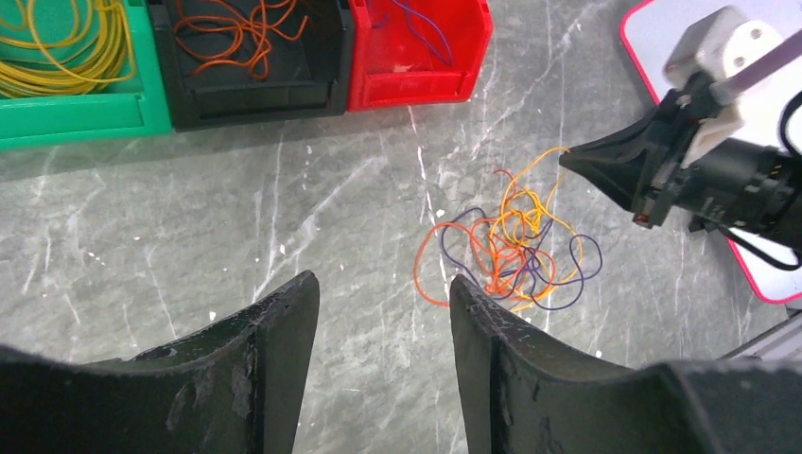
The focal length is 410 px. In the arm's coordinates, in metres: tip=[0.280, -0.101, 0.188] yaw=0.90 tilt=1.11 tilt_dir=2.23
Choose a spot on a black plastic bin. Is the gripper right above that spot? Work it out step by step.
Black plastic bin: pixel (216, 98)
Going straight down, the gripper lands at: (286, 286)
Gap right in the image ≈ -0.061 m
Gap up in the image ≈ 0.117 m
Image right, in the arm's axes = (cos(yaw), sin(yaw)) = (cos(0.90), sin(0.90)) = (0.622, 0.783)
Image up, in the arm's axes = (-sin(yaw), cos(yaw)) = (-0.783, 0.622)
Move = gap right * image right + gap up * image up = -0.061 * (0.622, 0.783) + 0.117 * (-0.783, 0.622) = (-0.130, 0.025) m
Goal = tip + move = (0.280, -0.101) + (-0.130, 0.025) = (0.150, -0.076) m
Distance to move = sqrt((-0.130)^2 + 0.025^2) = 0.132 m
Lined up (within 0.02 m)? 0.132 >= 0.02, so no
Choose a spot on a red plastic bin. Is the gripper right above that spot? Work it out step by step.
Red plastic bin: pixel (402, 76)
Going straight down, the gripper lands at: (286, 286)
Gap right in the image ≈ 0.069 m
Gap up in the image ≈ 0.163 m
Image right, in the arm's axes = (cos(yaw), sin(yaw)) = (cos(0.90), sin(0.90)) = (0.622, 0.783)
Image up, in the arm's axes = (-sin(yaw), cos(yaw)) = (-0.783, 0.622)
Move = gap right * image right + gap up * image up = 0.069 * (0.622, 0.783) + 0.163 * (-0.783, 0.622) = (-0.085, 0.155) m
Goal = tip + move = (0.280, -0.101) + (-0.085, 0.155) = (0.195, 0.054) m
Distance to move = sqrt((-0.085)^2 + 0.155^2) = 0.177 m
Lined up (within 0.02 m)? 0.177 >= 0.02, so no
